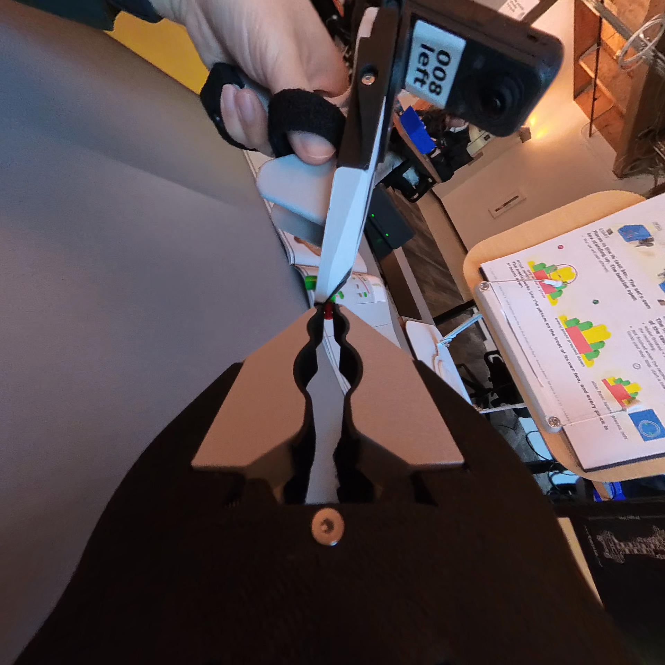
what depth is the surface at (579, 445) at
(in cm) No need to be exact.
Around 33 centimeters.
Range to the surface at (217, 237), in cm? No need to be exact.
Around 26 centimeters.
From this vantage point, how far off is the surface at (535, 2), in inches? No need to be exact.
Around 93 inches.
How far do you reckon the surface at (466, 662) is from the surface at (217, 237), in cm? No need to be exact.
Around 29 centimeters.
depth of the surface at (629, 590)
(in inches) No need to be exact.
Around 9 inches.
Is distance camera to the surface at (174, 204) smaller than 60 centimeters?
Yes.
